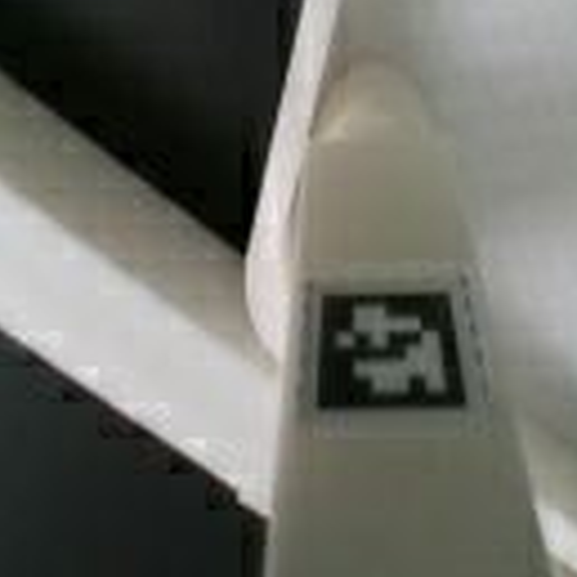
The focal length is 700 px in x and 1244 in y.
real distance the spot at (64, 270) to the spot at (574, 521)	5.1 in
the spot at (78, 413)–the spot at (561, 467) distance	5.3 in
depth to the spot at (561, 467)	7.3 in
